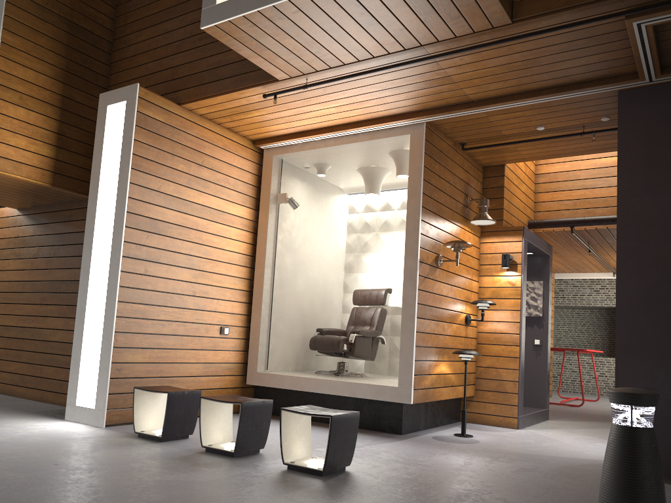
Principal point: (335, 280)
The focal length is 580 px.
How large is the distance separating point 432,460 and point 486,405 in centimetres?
248

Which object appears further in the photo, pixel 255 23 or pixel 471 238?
pixel 471 238

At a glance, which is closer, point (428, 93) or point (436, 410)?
point (428, 93)

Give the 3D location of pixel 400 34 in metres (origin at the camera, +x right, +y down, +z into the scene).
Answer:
(0.46, -1.76, 4.15)

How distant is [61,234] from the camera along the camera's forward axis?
21.4 feet

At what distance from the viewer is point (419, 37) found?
417 cm

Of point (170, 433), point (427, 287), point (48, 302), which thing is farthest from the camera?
point (48, 302)

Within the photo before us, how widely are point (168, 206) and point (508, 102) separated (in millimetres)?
3263

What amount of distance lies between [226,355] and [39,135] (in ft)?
9.44

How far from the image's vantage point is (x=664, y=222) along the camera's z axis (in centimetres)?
453

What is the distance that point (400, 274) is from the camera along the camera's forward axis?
7445 mm

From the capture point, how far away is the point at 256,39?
4345 mm

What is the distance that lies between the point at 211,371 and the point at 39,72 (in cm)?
343

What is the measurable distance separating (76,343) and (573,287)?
11.6 metres

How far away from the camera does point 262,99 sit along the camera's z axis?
17.9 ft

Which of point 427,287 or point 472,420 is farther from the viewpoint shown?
point 472,420

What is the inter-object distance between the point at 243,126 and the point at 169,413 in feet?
10.4

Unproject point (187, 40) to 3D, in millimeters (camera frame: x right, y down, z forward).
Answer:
(-1467, -2370, 5738)

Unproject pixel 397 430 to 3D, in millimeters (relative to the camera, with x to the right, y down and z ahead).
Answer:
(597, 1448, 5594)

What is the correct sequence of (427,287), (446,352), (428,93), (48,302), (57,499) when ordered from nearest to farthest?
(57,499)
(428,93)
(427,287)
(446,352)
(48,302)

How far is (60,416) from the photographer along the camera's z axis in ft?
17.7

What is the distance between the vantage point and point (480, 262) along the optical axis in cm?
694

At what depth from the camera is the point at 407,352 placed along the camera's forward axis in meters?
5.43
